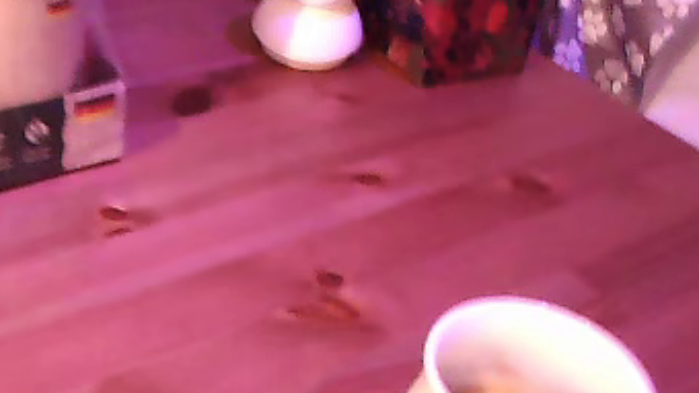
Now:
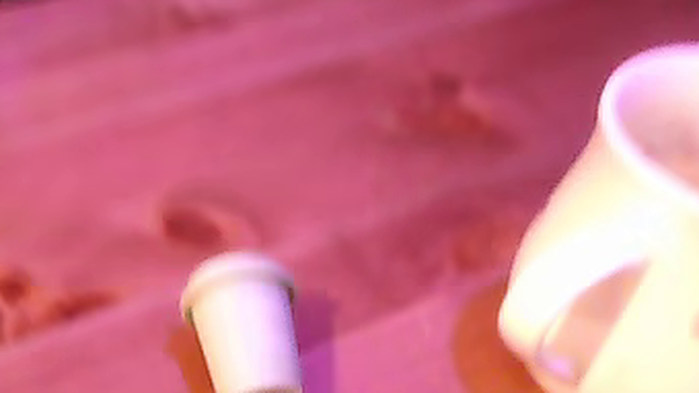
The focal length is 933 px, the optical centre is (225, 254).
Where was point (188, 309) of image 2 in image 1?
out of view
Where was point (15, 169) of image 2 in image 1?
out of view
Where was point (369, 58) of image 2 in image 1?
[268, 254]
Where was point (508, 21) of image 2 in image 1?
[383, 218]
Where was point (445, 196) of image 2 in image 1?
[326, 384]
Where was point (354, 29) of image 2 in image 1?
[256, 227]
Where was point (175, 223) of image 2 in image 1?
out of view
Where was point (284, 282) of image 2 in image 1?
out of view
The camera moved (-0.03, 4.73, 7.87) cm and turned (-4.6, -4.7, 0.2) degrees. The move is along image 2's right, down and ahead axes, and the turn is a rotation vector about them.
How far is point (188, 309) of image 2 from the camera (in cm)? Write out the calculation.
Match in image 1: out of view, so can't triangulate
Depth by eye: about 28.1 cm
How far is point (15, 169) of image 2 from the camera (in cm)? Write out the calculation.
Match in image 1: out of view, so can't triangulate
Depth by eye: about 34.7 cm
